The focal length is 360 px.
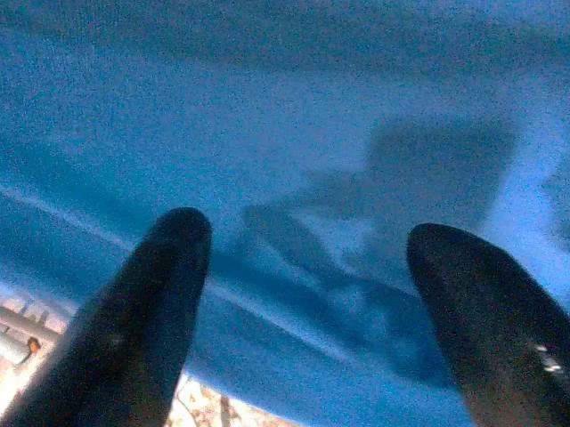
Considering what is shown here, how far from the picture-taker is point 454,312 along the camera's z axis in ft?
0.237

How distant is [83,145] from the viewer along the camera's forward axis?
0.453 ft

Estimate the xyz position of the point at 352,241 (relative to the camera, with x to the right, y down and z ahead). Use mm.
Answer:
(23, 11, 134)

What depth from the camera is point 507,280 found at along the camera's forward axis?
0.067m

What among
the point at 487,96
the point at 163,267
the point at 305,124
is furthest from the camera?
the point at 305,124

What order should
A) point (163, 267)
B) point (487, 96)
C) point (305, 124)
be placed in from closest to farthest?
point (163, 267), point (487, 96), point (305, 124)

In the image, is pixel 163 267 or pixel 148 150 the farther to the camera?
pixel 148 150

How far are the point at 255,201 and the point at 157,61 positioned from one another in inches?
2.31

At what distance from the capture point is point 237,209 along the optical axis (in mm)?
140

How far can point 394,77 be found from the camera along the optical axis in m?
0.105

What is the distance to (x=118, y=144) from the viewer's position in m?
0.135

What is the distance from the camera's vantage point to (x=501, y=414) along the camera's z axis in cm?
6.1

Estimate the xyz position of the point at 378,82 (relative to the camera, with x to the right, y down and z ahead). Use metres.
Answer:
(0.027, -0.039, 0.108)

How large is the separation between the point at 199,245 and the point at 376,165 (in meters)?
0.065

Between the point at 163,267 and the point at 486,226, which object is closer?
the point at 163,267

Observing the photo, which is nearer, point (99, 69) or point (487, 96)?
point (487, 96)

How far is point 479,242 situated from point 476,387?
0.095ft

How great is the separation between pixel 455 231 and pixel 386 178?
1.54 inches

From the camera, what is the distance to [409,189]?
0.119 metres

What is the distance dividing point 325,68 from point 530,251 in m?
0.088

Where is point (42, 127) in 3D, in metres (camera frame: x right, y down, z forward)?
(-0.094, -0.032, 0.138)

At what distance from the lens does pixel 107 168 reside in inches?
5.50

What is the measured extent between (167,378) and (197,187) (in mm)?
83
